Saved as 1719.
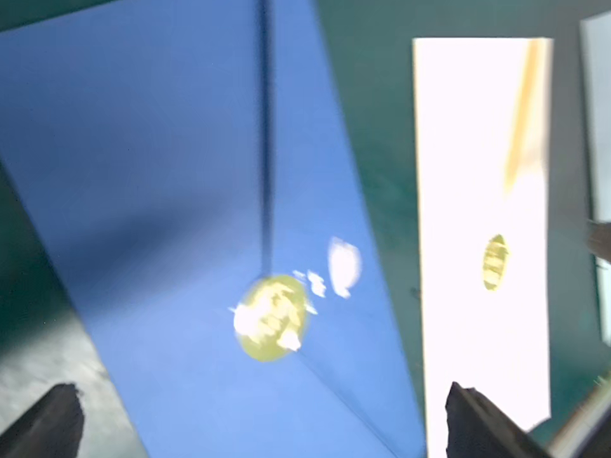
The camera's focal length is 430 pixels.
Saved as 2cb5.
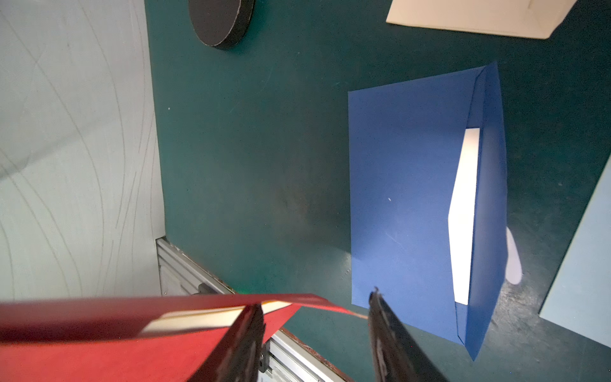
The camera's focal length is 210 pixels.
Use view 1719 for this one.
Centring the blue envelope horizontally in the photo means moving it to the right.
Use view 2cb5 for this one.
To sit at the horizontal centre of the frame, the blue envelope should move left.
